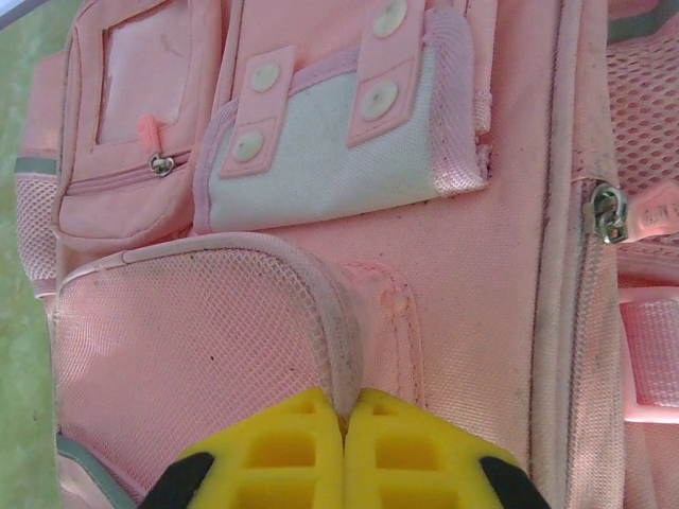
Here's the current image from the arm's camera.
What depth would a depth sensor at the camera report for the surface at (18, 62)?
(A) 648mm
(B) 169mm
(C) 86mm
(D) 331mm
D
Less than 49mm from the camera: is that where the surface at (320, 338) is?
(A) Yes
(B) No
B
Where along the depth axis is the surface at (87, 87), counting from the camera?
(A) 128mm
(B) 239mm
B
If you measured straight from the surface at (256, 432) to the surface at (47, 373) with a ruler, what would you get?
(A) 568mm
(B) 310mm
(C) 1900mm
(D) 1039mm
B
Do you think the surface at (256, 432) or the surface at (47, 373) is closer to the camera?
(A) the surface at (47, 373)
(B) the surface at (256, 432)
B
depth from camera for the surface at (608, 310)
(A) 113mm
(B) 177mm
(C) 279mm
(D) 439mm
A
